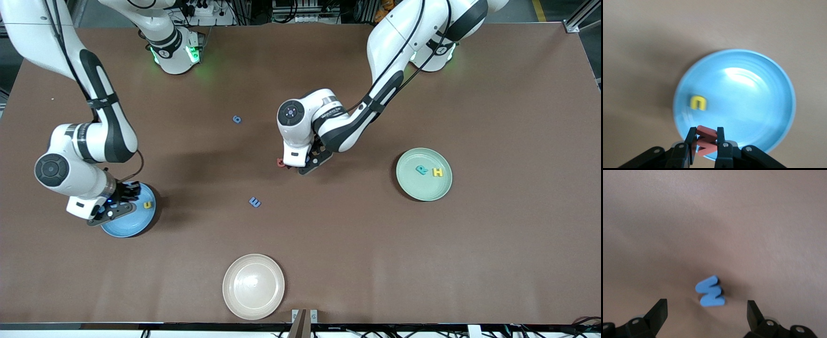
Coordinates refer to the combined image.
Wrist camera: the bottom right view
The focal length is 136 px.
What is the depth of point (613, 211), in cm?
18.2
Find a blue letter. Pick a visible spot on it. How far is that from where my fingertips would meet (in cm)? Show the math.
Where the fingertips would meet: at (707, 306), depth ~ 16.4 cm
Blue letter: at (710, 291), depth ~ 17.4 cm
Forward = object depth - fingertip depth = 17.4 - 16.4 = 1.0 cm
Right of the fingertips ~ 0.3 cm
Down from the fingertips ~ -1.6 cm
Total distance = sqrt(forward**2 + right**2 + down**2) = sqrt(1.0**2 + 0.3**2 + (-1.6)**2) = 1.9 cm
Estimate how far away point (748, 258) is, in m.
0.17
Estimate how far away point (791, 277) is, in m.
0.17
